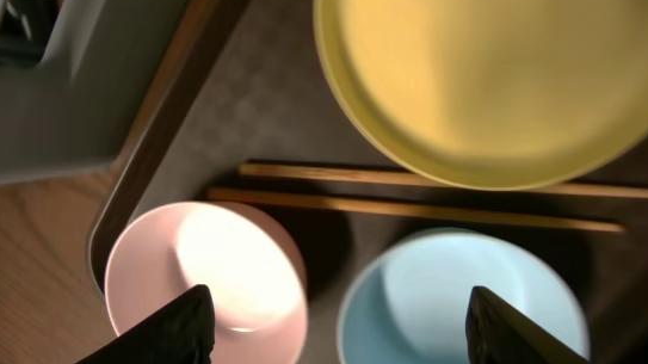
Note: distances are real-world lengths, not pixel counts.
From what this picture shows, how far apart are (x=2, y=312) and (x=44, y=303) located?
4.1cm

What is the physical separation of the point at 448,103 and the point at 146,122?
0.188 metres

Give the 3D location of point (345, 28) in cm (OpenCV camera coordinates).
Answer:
(1.2, -8.6, 21.4)

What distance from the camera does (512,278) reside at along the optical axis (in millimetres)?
217

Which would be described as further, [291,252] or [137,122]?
[137,122]

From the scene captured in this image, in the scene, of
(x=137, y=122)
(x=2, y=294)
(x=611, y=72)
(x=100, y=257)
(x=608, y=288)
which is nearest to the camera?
(x=611, y=72)

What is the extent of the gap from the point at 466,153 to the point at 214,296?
18.8cm

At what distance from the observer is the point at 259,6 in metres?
0.225

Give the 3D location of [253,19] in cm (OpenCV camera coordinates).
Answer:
(-4.1, -9.6, 22.7)

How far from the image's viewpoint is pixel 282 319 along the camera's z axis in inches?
10.15

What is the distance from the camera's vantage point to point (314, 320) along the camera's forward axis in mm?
258

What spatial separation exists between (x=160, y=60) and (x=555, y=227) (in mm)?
257

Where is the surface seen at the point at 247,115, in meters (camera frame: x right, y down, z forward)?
(-0.047, -0.041, 0.239)

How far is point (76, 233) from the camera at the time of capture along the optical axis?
282 millimetres

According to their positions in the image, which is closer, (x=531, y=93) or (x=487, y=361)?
(x=487, y=361)

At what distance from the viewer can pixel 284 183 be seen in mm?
242

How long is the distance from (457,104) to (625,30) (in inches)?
3.50

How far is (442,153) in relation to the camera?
8.57 inches

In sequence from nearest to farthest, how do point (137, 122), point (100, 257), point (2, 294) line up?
point (137, 122) < point (100, 257) < point (2, 294)

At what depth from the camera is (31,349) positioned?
31.3 cm

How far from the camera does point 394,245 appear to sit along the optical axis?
236mm

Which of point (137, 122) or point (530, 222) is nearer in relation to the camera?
point (530, 222)

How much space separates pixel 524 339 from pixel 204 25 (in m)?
0.232
